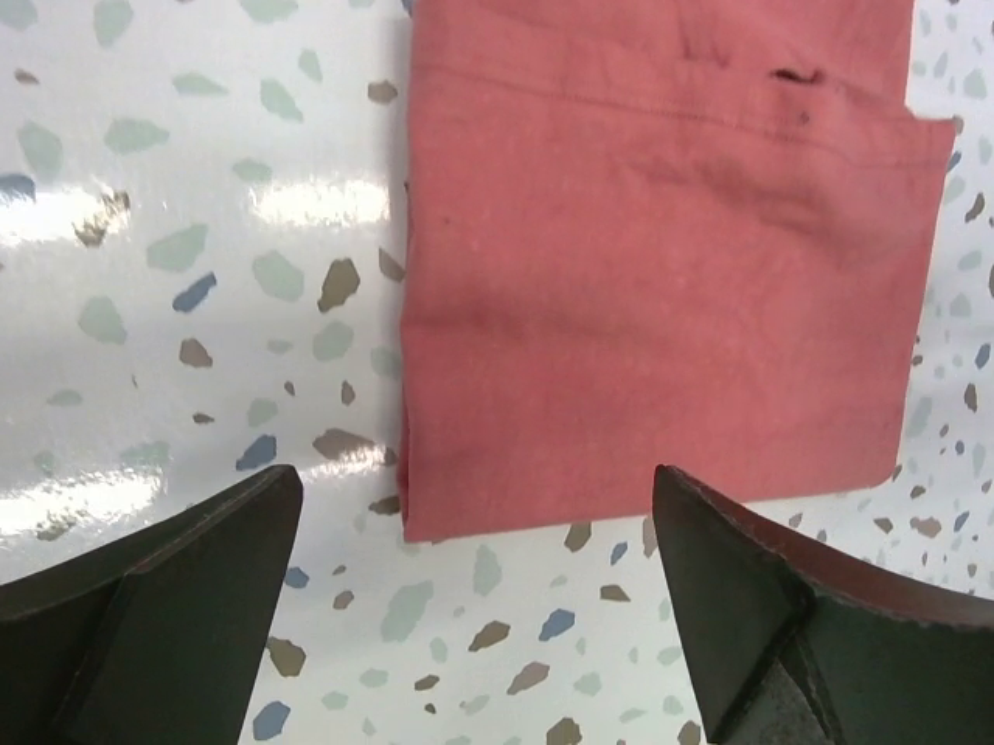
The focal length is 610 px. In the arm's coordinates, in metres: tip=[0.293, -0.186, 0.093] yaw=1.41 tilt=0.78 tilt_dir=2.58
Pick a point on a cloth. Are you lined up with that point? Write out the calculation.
Cloth: at (671, 239)
Going straight down, the gripper lands at: (409, 422)
Gap right in the picture ≈ 0.111 m
Gap up in the picture ≈ 0.068 m
Picture right, in the arm's axes = (cos(yaw), sin(yaw)) = (cos(1.41), sin(1.41)) = (0.160, 0.987)
Picture up, in the arm's axes = (-sin(yaw), cos(yaw)) = (-0.987, 0.160)
Move = gap right × picture right + gap up × picture up = 0.111 × (0.160, 0.987) + 0.068 × (-0.987, 0.160) = (-0.049, 0.120) m
Target = tip + move = (0.293, -0.186) + (-0.049, 0.120) = (0.244, -0.066) m
Length of the move = √((-0.049)² + 0.120²) = 0.130 m
Lined up (within 0.02 m)? 0.130 ≥ 0.02, so no
